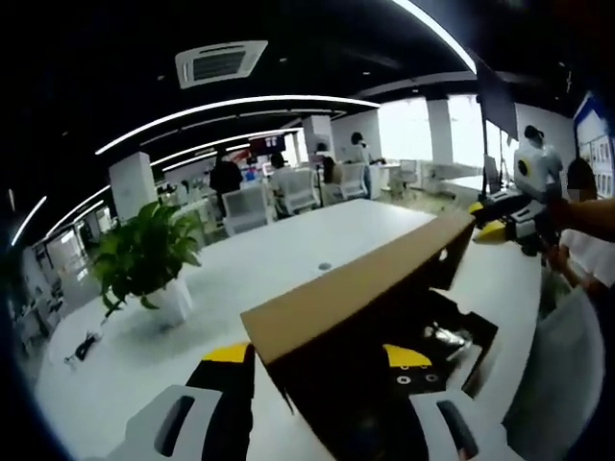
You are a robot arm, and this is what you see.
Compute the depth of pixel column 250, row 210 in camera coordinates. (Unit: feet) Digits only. 6.7
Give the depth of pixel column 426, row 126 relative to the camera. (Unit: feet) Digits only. 11.7
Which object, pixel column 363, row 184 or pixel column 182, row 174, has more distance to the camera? pixel column 182, row 174
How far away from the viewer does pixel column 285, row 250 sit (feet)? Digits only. 2.5
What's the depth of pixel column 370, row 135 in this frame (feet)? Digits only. 16.0
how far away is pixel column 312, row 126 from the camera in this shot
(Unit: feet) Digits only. 16.8
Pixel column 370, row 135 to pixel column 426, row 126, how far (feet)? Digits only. 5.6
